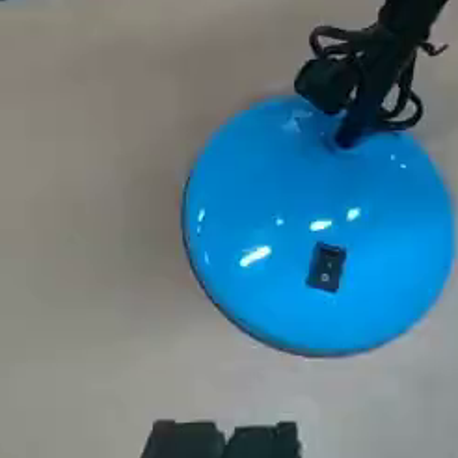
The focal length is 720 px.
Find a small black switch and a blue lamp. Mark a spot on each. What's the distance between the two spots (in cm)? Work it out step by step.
Small black switch: at (328, 261), depth ≈ 32.7 cm
Blue lamp: at (315, 211), depth ≈ 36.4 cm
Offset in the image plane ≈ 2.4 cm
Depth offset = 36.4 - 32.7 = 3.7 cm
Distance = √(offset in the image plane² + depth offset²) = √(2.4² + 3.7²) = 4.4 cm
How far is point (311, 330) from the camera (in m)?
0.339
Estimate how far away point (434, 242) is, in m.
0.369
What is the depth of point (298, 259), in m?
0.352
